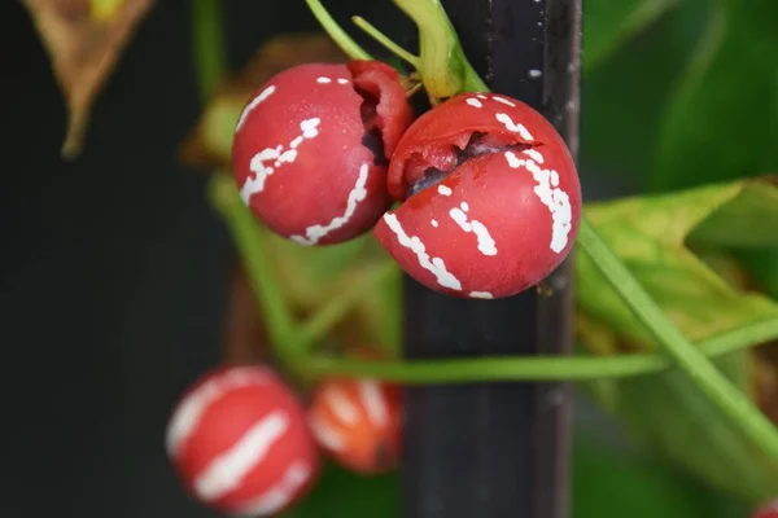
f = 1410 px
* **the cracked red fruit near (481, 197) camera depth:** 13 centimeters
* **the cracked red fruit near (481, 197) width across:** 2 centimeters
